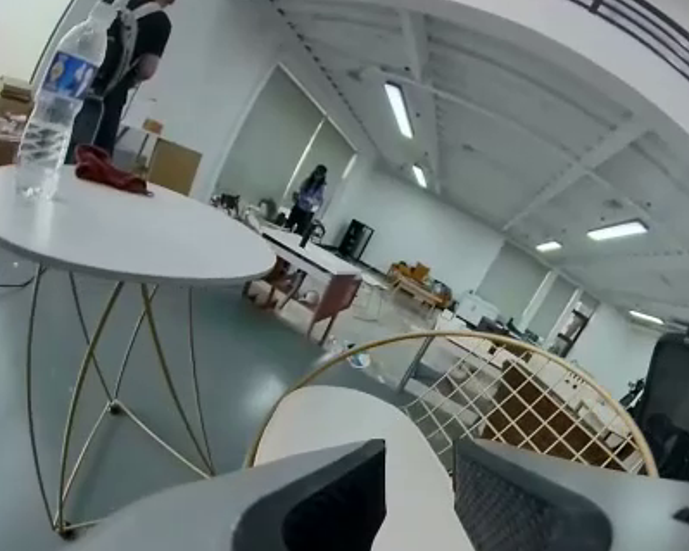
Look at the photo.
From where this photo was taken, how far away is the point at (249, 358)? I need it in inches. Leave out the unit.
49.0
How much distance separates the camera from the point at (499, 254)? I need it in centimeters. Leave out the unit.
448.1
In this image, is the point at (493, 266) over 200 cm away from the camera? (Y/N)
Y
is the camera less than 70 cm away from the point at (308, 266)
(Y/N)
N
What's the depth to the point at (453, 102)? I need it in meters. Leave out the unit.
2.731
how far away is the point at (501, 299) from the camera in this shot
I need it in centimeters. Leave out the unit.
446.1
